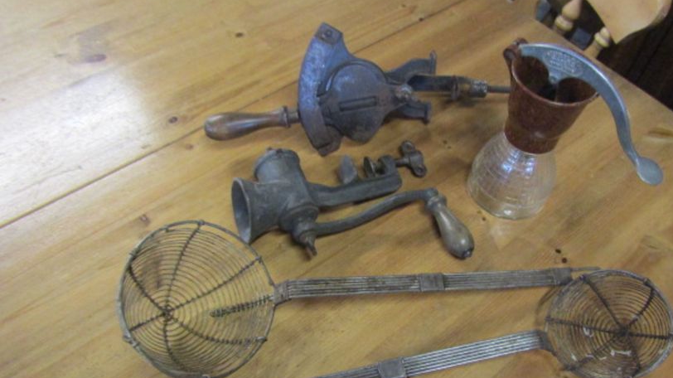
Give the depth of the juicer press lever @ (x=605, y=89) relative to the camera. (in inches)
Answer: 25.2in
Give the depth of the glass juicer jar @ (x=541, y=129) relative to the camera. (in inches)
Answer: 27.3in
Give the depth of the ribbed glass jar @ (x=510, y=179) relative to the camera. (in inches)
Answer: 30.9in
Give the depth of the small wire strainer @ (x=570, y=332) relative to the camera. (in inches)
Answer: 29.3in
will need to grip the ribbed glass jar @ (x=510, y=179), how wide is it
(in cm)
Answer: 8.6cm
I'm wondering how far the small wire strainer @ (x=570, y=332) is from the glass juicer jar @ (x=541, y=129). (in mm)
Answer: 201mm
